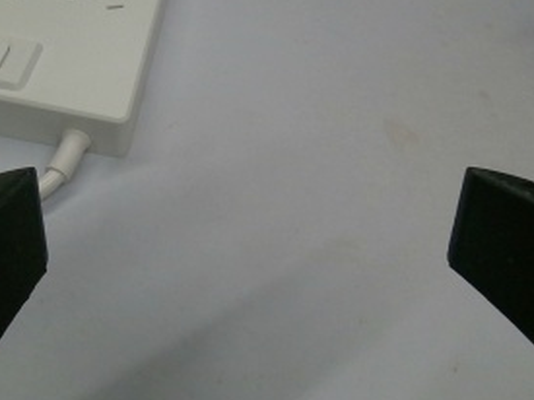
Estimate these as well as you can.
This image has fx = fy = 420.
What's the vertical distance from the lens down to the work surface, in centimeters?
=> 15.6 centimeters
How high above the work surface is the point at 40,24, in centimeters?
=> 2.3 centimeters
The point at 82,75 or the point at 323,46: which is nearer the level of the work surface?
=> the point at 323,46
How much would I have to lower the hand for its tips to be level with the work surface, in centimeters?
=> 6.2 centimeters
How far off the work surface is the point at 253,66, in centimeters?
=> 0.0 centimeters
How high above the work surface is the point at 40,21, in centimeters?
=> 2.3 centimeters
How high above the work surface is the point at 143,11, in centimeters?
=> 2.4 centimeters
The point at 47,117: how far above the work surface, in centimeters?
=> 1.7 centimeters
